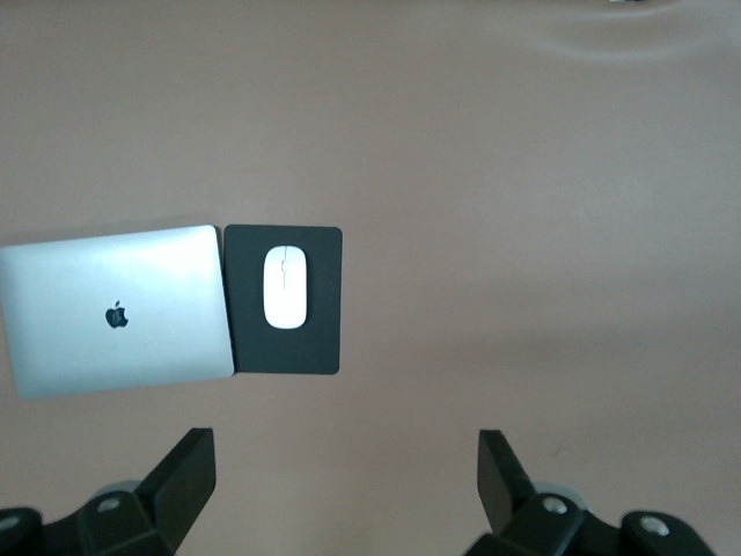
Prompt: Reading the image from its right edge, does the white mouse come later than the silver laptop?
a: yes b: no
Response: b

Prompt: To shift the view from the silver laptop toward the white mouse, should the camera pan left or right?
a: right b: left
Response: a

